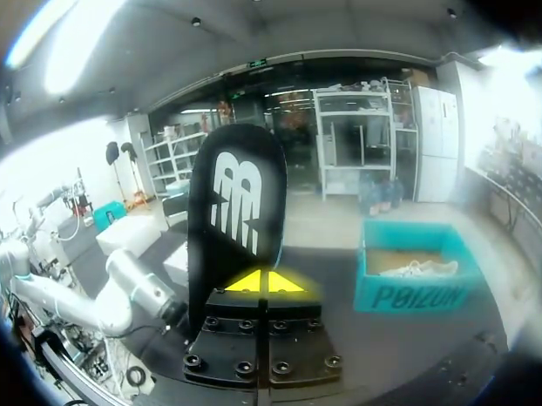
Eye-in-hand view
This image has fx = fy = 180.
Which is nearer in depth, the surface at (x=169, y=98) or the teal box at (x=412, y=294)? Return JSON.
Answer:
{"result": "teal box at (x=412, y=294)"}
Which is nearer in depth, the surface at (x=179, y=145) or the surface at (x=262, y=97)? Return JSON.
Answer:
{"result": "surface at (x=262, y=97)"}
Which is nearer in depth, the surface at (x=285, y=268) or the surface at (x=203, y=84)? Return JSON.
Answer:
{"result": "surface at (x=285, y=268)"}
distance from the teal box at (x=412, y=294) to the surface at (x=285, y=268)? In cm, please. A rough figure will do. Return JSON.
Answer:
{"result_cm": 46}
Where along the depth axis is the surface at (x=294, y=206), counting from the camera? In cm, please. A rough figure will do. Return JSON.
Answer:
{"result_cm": 300}
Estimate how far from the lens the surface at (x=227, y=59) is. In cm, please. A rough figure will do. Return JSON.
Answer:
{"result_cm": 257}
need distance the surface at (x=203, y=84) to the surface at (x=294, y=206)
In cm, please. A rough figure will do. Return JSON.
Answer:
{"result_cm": 311}
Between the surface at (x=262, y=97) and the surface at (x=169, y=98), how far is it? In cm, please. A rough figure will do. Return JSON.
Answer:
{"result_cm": 235}
